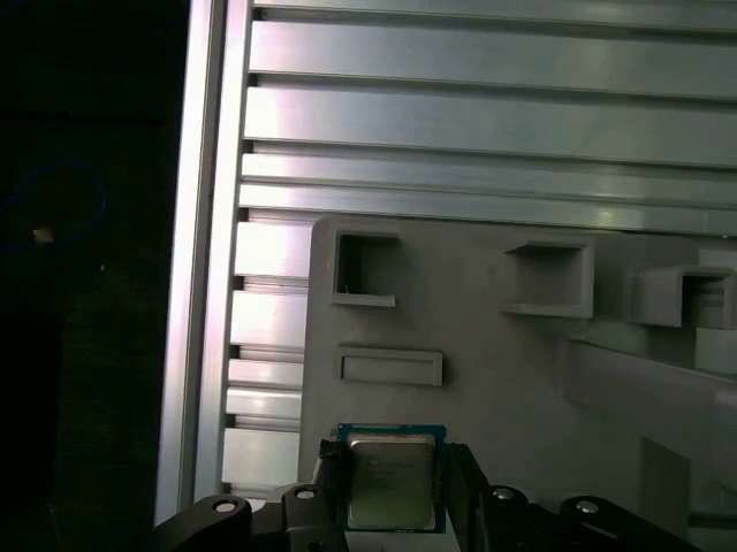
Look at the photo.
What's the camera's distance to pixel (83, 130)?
Approximately 1143 millimeters.
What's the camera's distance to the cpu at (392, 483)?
Approximately 148 millimeters.
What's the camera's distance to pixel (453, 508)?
Approximately 133 millimeters.
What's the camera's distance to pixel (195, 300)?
Approximately 264 millimeters.
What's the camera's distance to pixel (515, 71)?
Approximately 263 millimeters.
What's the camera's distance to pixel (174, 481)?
Approximately 260 millimeters.
